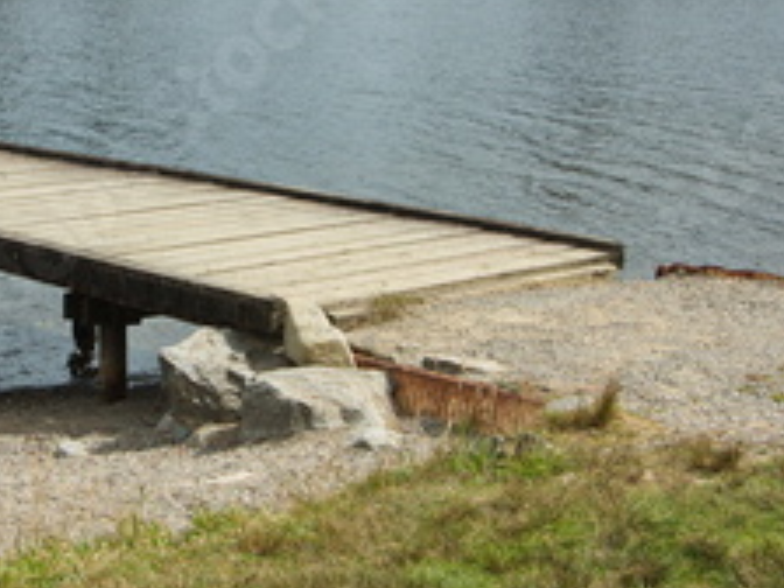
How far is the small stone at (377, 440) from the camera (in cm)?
920.3
